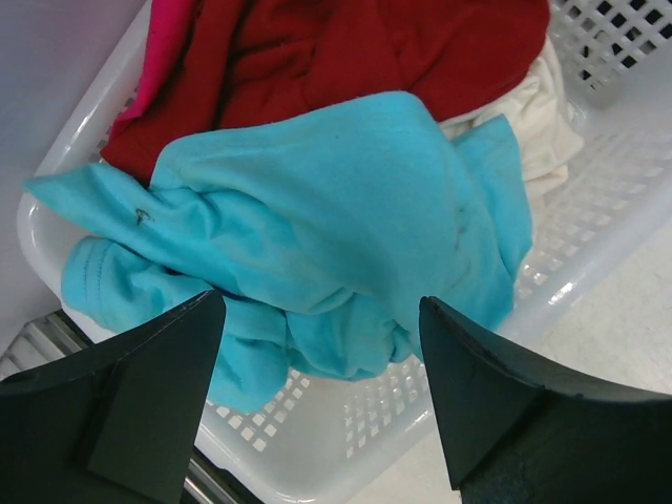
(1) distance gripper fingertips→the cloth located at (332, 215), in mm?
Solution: 50
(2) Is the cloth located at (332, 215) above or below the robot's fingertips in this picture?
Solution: above
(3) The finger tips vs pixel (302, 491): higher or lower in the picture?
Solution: higher
